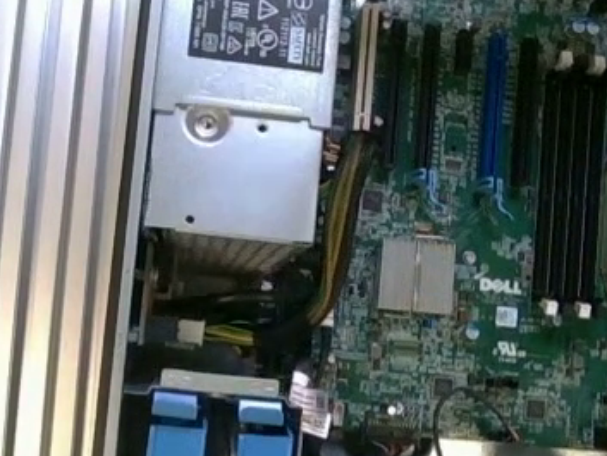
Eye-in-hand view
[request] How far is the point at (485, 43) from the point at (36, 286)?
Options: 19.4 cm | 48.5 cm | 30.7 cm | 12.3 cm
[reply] 30.7 cm
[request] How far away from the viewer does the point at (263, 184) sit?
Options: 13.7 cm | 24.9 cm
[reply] 24.9 cm
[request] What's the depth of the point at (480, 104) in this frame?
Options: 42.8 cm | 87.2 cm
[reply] 42.8 cm
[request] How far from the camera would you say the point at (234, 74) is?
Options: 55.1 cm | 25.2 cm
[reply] 25.2 cm
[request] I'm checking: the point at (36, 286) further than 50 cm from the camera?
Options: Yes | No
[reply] No
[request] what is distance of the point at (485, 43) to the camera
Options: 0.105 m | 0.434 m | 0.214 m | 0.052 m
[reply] 0.434 m
